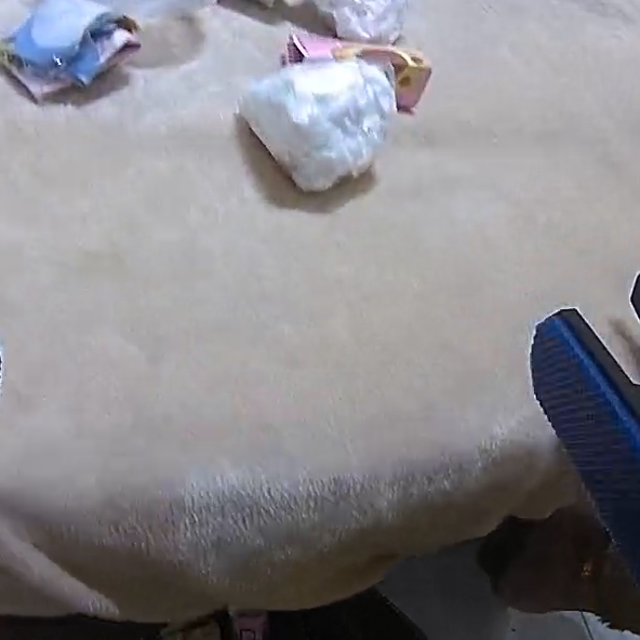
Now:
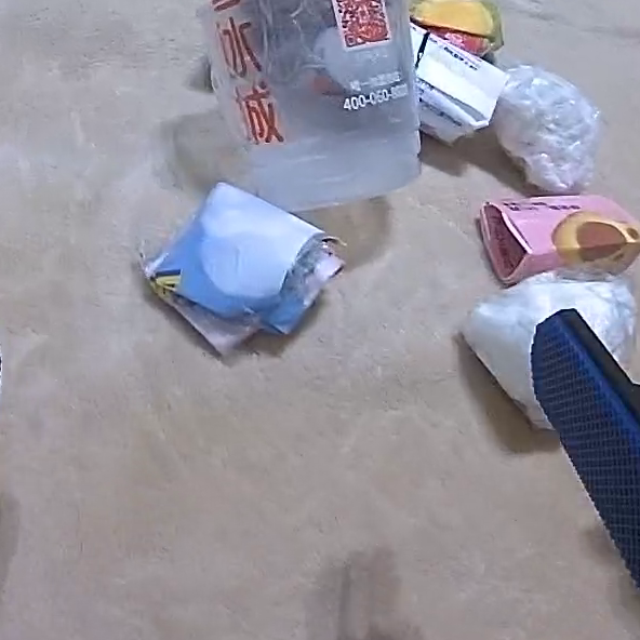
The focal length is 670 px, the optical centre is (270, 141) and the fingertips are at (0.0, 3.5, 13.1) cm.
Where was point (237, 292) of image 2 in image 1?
[48, 44]
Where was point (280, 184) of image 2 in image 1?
out of view
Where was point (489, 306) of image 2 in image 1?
[257, 83]
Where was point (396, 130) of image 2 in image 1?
out of view
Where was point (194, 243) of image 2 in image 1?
[29, 23]
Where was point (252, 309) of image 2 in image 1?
[59, 59]
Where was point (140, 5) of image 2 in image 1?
out of view
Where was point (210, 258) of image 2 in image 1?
[35, 27]
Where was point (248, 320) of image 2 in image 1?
[57, 70]
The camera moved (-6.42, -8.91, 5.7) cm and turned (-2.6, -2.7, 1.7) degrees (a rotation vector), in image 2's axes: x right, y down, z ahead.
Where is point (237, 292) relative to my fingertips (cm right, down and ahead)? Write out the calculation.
In image 1: (48, 44)
Lens distortion: small
With the camera's turn undone = (48, 44) rotated by (2.6, 2.7, -1.7) degrees = (78, 21)
Shift in y = 21 - 292 = -271 px
Pixels from centre = 21 - 141 = -120 px
Depth = (focal length * move down - pixels from centre * move ahead) / shift = (670 * (-8.91) - (-120) * 5.7) / (-271) = (-5969.7 - (-684)) / (-271) = -5285.7 / (-271) = 19.5 cm
Right of the camera = (x - centre x) * depth / focal length = (237 - 270) * 19.5 / 670 = -1.0 cm
Down from the camera = (y - centre y) * depth / focal length = (292 - 141) * 19.5 / 670 = 4.4 cm
Offset = (right, down, depth) - fingertips = (-1.0, 4.4, 19.5) - (0.0, 3.5, 13.1) = (-1.0, 0.9, 6.4) cm
Between the fingers? no
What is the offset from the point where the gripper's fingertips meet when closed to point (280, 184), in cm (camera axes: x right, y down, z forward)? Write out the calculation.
In image 1: out of view, so can't triangulate
Depth by eye ~ 21.5 cm
Right of the camera = (x - centre x) * depth / focal length = (280 - 270) * 21.5 / 670 = 0.3 cm
Down from the camera = (y - centre y) * depth / focal length = (184 - 141) * 21.5 / 670 = 1.4 cm
Offset = (right, down, depth) - fingertips = (0.3, 1.4, 21.5) - (0.0, 3.5, 13.1) = (0.3, -2.1, 8.4) cm
Between the fingers? no
